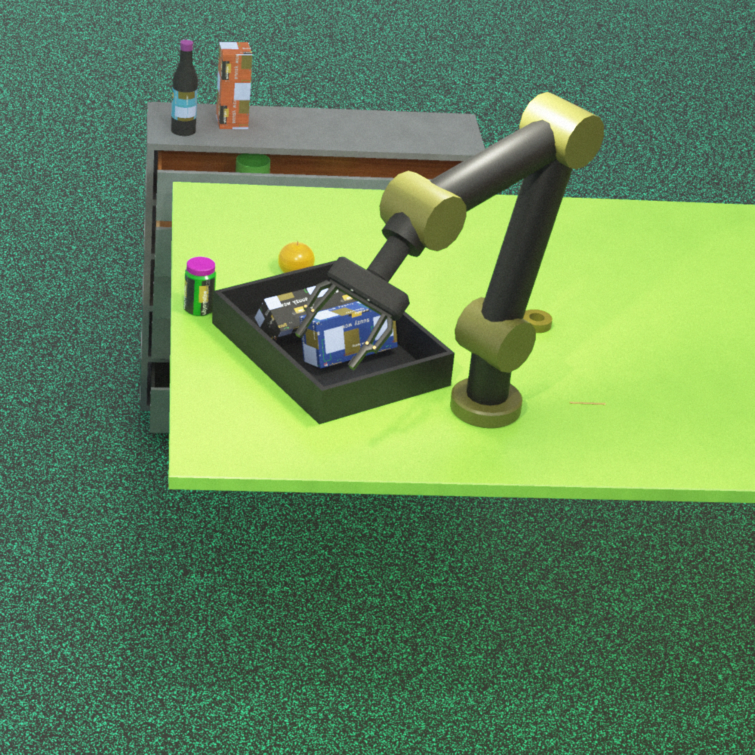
the roll of tape at [539, 319] distance from lens	4.3 meters
3D distance between the roll of tape at [539, 319] and the box at [341, 334]	0.5 meters
